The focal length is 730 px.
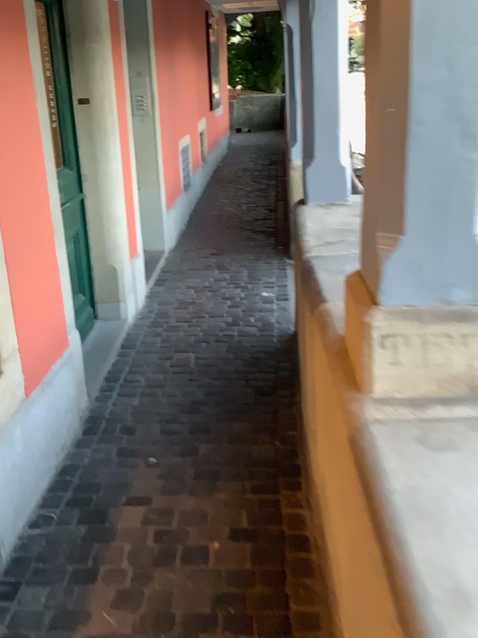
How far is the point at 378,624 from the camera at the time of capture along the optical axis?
1.37 metres

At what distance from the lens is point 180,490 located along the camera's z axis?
8.34 feet

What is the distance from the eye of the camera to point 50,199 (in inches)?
112

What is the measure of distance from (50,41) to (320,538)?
2962mm

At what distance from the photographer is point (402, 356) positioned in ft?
4.89

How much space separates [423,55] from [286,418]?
194cm

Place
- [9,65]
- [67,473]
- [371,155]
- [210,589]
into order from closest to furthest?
[371,155] < [210,589] < [9,65] < [67,473]

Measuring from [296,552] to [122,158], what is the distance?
2.85m

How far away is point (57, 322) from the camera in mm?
2860

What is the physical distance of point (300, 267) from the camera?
8.43 ft

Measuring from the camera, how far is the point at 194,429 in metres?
2.99

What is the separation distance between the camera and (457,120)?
1.38 meters

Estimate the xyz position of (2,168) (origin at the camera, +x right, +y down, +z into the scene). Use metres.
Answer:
(-0.75, -0.48, 2.28)

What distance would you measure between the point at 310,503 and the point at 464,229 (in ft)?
2.55

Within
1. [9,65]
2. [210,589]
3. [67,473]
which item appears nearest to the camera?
[210,589]

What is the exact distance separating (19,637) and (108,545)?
1.37 feet

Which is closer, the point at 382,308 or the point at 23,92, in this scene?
the point at 382,308

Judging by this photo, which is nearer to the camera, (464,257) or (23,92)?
(464,257)

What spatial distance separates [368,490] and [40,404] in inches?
63.5

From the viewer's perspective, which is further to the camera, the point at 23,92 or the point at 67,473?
the point at 67,473

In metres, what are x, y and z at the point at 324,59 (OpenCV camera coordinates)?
(0.41, -1.24, 3.47)

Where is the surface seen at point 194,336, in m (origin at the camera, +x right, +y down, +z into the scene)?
(-0.25, 0.09, 4.03)

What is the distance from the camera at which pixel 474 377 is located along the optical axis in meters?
1.50
